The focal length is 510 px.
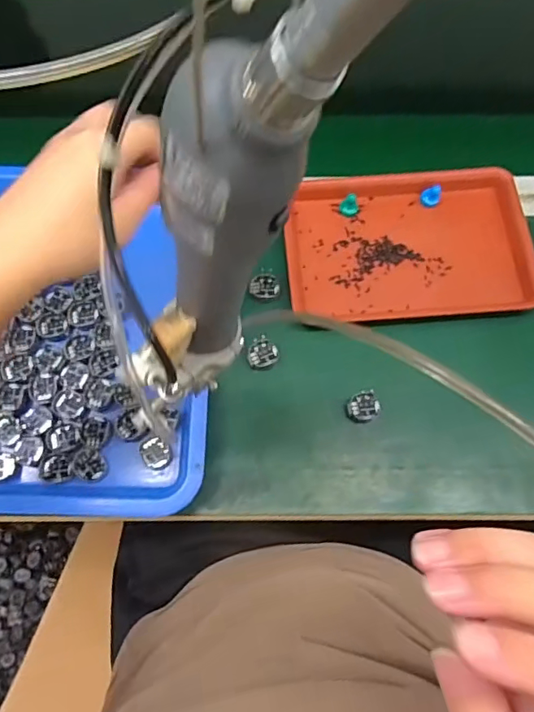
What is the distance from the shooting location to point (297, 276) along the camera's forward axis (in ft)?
1.621

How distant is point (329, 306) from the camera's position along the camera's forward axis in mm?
491

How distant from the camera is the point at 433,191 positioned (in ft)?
1.685

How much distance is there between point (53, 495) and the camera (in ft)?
1.355

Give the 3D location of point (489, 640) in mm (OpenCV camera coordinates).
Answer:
(75, 95, 172)

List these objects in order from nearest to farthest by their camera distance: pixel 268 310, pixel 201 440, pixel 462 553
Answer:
1. pixel 462 553
2. pixel 201 440
3. pixel 268 310

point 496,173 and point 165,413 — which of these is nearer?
point 165,413

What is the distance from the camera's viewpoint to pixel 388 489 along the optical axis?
0.440 m

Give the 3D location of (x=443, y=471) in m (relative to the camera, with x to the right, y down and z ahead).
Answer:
(0.152, 0.099, 0.441)

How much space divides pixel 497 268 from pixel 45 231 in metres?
0.415

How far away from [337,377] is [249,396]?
8.2 cm

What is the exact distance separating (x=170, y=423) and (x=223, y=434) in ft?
0.156

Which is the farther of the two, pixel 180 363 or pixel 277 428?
pixel 277 428

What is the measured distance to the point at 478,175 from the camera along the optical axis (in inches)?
20.44

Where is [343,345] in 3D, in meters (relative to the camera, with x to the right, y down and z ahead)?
(0.071, -0.010, 0.474)

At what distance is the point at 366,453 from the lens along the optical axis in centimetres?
44.6

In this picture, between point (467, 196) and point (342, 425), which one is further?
point (467, 196)

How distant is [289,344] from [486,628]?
12.76 inches

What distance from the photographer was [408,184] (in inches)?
20.76

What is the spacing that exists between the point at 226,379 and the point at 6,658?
0.896 m

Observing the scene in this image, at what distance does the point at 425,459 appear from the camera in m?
0.445

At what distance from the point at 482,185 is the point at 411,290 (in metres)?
0.138

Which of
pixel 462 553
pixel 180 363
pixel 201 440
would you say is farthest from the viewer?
pixel 201 440
